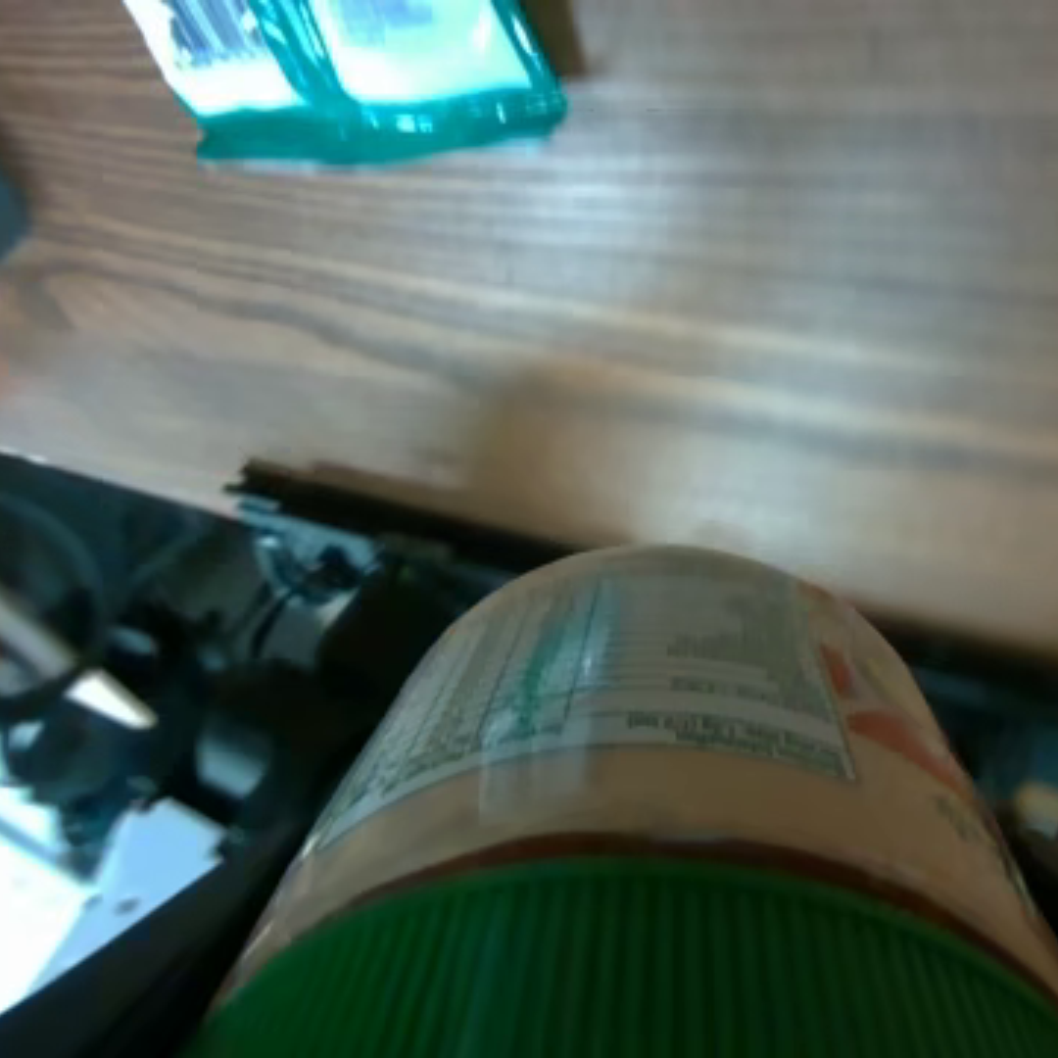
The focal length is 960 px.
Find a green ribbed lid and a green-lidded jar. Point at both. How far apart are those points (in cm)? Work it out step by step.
Green ribbed lid: at (598, 956), depth ~ 5.3 cm
Green-lidded jar: at (650, 856), depth ~ 5.9 cm
Gap in the image plane ~ 0.5 cm
Depth gap = 5.9 - 5.3 = 0.6 cm
Total distance = sqrt(gap in the image plane**2 + depth gap**2) = sqrt(0.5**2 + 0.6**2) = 0.8 cm
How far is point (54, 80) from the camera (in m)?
0.347
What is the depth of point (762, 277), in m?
0.265
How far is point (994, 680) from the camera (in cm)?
33.9
